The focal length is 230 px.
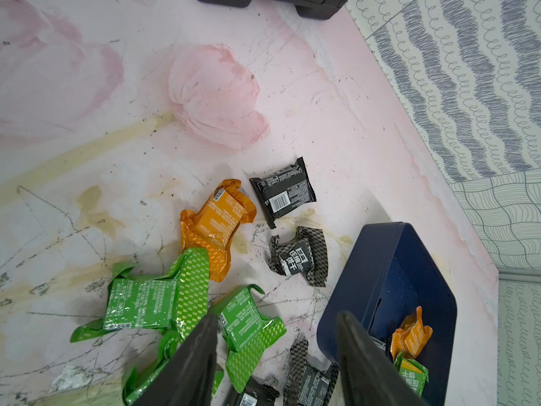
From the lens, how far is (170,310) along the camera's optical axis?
6.82 inches

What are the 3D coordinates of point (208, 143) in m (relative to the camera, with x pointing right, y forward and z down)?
(-0.061, 0.224, -0.055)

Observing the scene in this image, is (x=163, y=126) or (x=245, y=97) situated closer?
(x=163, y=126)

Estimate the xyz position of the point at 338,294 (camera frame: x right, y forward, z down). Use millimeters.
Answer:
(85, 282, 105)

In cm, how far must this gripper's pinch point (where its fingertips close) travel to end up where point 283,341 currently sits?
17.1

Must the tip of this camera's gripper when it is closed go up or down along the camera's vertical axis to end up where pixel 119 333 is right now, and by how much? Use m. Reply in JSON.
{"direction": "down", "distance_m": 0.040}

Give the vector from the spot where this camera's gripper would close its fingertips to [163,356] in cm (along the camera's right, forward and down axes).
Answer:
(-8.1, 7.5, 5.7)

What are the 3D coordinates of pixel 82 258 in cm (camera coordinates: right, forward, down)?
(-13.1, 16.4, 3.6)

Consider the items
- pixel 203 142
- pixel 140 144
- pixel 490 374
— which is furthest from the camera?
pixel 490 374

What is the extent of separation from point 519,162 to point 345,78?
1.436 feet

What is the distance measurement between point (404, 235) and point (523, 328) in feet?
2.18

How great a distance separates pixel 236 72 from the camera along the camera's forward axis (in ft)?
0.83

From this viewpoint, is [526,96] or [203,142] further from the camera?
[526,96]

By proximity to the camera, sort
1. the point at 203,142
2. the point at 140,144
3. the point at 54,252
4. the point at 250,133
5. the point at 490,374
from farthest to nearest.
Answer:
the point at 490,374, the point at 250,133, the point at 203,142, the point at 140,144, the point at 54,252

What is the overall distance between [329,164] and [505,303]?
0.81 meters

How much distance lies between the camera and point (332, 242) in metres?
0.30

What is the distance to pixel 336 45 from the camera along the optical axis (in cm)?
36.8

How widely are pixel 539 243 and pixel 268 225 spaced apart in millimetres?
800

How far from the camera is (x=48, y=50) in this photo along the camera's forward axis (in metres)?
0.17

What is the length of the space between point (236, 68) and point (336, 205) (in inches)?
8.05

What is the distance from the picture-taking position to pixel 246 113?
0.25 metres

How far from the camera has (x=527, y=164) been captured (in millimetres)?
466

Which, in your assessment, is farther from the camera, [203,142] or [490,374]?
[490,374]

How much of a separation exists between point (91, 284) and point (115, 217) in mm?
45

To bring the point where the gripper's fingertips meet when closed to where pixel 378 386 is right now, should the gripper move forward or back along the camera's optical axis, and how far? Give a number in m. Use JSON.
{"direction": "back", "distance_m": 0.035}

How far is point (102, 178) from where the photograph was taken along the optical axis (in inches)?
6.91

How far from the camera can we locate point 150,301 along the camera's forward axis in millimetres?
167
